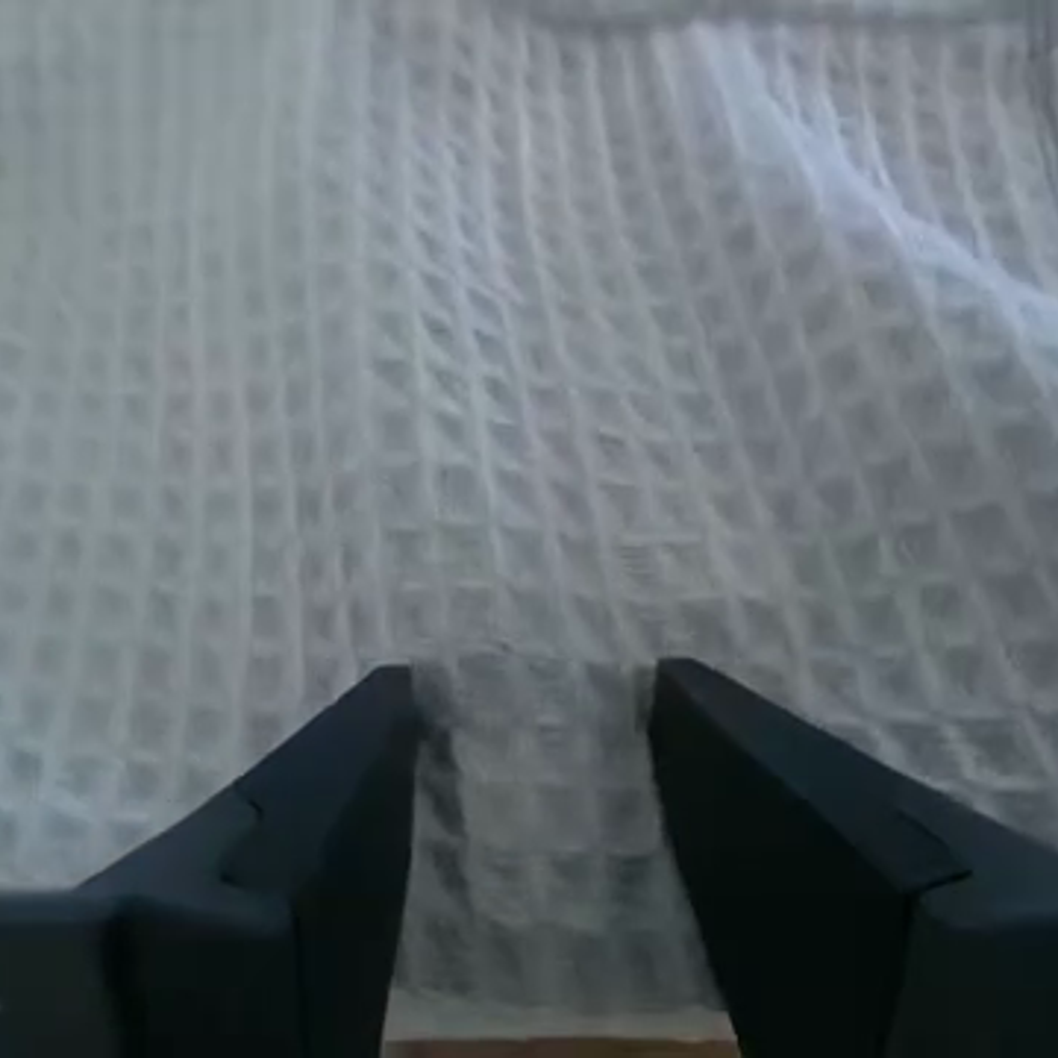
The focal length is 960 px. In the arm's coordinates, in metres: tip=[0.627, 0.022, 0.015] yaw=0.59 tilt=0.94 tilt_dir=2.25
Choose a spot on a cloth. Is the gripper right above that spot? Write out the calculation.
Cloth: pixel (506, 342)
Going straight down, the gripper lands at: (529, 705)
Gap right in the image: about 0.000 m
Gap up in the image: about 0.053 m
Image right, in the arm's axes = (cos(yaw), sin(yaw)) = (cos(0.59), sin(0.59)) = (0.831, 0.556)
Image up, in the arm's axes = (-sin(yaw), cos(yaw)) = (-0.556, 0.831)
Move = gap right * image right + gap up * image up = 0.000 * (0.831, 0.556) + 0.053 * (-0.556, 0.831) = (-0.029, 0.044) m
New position = tip + move = (0.627, 0.022) + (-0.029, 0.044) = (0.598, 0.066) m
Distance to move = sqrt((-0.029)^2 + 0.044^2) = 0.053 m
Lined up (within 0.02 m)? 0.053 >= 0.02, so no
